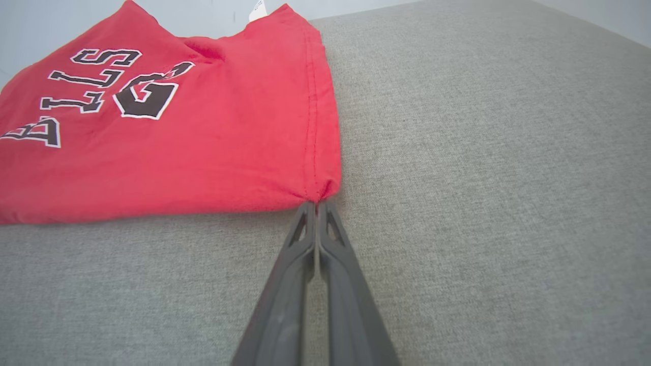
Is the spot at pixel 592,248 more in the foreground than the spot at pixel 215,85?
yes
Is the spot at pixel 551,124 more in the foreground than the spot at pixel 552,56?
yes
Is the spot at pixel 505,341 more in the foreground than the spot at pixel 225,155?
yes
